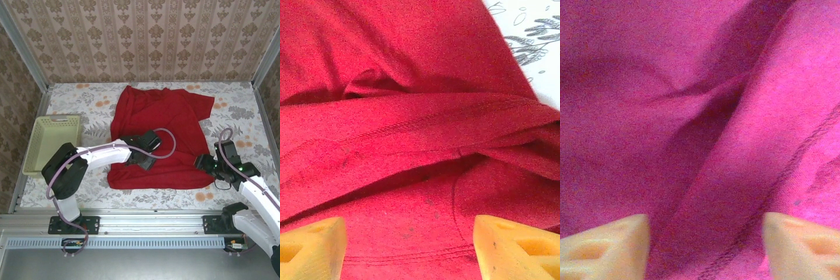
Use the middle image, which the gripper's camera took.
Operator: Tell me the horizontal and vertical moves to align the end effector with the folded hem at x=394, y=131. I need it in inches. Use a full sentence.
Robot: Lining the jaws up with the folded hem at x=394, y=131 requires a translation of 0.4 inches to the left and 0.4 inches up.
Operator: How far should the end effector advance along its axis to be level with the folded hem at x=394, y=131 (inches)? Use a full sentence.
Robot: The approach depth from the fingertips to the folded hem at x=394, y=131 is about 3.0 inches.
